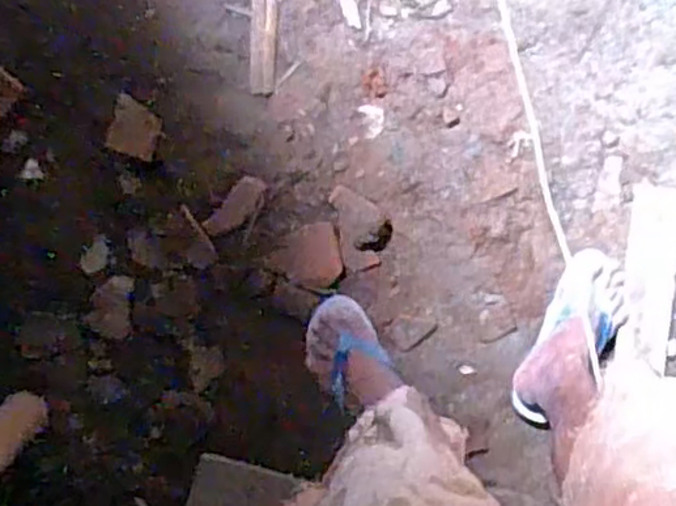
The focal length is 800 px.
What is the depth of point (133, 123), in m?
1.032
